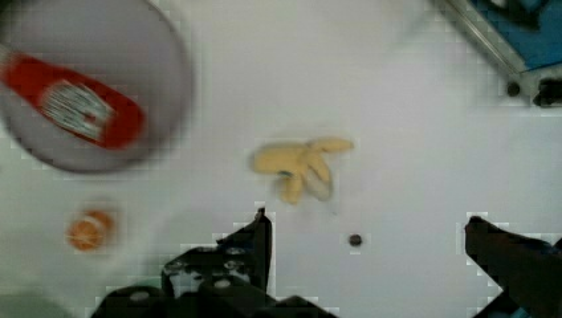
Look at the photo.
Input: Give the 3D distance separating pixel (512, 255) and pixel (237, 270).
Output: 91 mm
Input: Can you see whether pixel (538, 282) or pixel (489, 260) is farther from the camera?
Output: Pixel (489, 260)
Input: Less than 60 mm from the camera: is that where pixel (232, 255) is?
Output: Nope
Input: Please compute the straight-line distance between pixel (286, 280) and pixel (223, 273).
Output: 413 mm
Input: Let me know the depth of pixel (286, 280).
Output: 501 mm
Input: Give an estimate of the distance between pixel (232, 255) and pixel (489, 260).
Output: 96 mm
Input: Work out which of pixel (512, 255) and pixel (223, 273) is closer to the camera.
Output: Pixel (223, 273)
